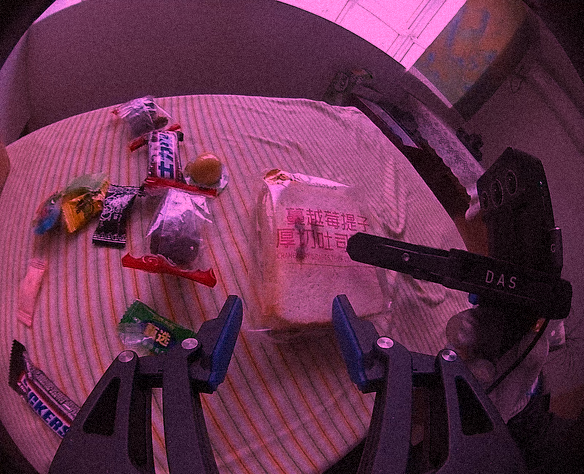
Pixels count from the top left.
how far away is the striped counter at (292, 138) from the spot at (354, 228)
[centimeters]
16.4 centimeters.
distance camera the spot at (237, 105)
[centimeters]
25.4 centimeters.
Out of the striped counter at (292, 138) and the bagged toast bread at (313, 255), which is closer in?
The bagged toast bread.
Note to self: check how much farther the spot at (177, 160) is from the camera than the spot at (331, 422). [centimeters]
4.1 centimeters.
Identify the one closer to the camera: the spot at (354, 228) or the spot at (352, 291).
The spot at (352, 291).
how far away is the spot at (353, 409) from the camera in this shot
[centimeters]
12.3 centimeters.
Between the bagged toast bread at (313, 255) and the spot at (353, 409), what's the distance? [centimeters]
11.7 centimeters.
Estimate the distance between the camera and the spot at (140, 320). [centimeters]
10.1 centimeters.
